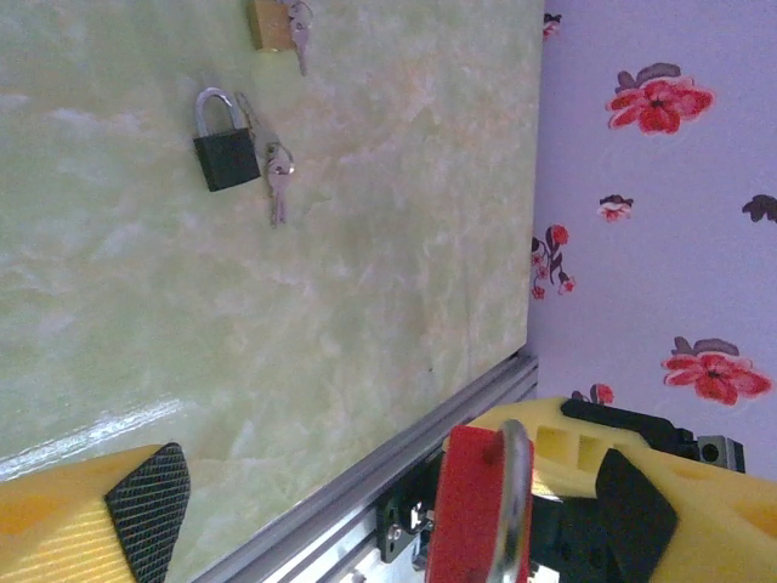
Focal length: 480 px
Q1. What side-to-side motion aligns the claw with the brass padlock @ <276, 23>?
A1. Looks like 7.0 cm to the left.

Q2. Along the gripper's forward direction, how far do the fingertips have left to the brass padlock @ <276, 23>?
A2. Roughly 24.2 cm.

Q3. Tell me the horizontal and vertical moves to align the end effector with the black padlock @ <225, 152>.
A3. Correction is 9.1 cm to the left and 1.4 cm up.

Q4. After a 10 cm push forward along its pointing axis, is the end effector still shy of the black padlock @ <225, 152>? Answer yes or no.
A4. Yes.

Q5. If I want the jaws centered on the brass padlock @ <276, 23> vertically in the wrist view, how far up or down do I go?
A5. The brass padlock @ <276, 23> is 7.4 cm up.

